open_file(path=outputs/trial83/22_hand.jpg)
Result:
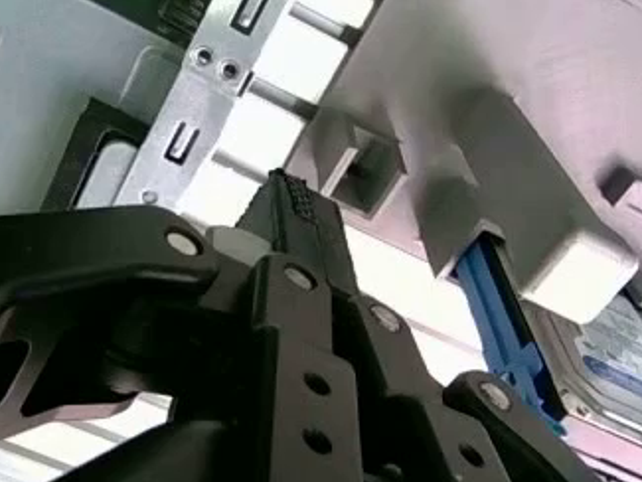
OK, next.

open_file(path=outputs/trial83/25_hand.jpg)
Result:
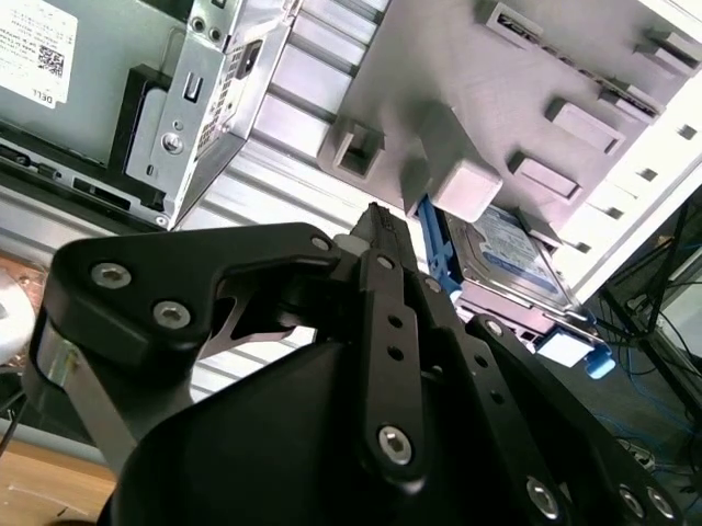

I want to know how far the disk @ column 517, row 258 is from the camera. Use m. I'd say 0.286 metres.
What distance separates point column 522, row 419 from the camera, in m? Point column 522, row 419 sits about 0.081 metres away.
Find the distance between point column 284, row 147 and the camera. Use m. I'd say 0.357 metres.
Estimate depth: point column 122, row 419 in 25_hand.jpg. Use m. Looks like 0.065 metres.
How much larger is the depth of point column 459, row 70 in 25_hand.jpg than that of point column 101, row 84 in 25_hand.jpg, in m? Roughly 0.130 metres farther from the camera.
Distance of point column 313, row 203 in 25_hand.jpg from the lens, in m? 0.383 metres or so.
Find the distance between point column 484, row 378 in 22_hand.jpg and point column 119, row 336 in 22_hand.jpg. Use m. Close to 0.057 metres.
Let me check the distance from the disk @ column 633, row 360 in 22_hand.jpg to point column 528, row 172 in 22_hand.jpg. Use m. 0.091 metres
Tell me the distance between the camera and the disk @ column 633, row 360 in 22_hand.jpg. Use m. 0.324 metres from the camera.
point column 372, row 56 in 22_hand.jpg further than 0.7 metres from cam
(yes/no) no
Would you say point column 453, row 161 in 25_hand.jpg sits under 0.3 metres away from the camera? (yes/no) yes
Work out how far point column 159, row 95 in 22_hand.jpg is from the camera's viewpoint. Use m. Point column 159, row 95 in 22_hand.jpg sits about 0.201 metres away.
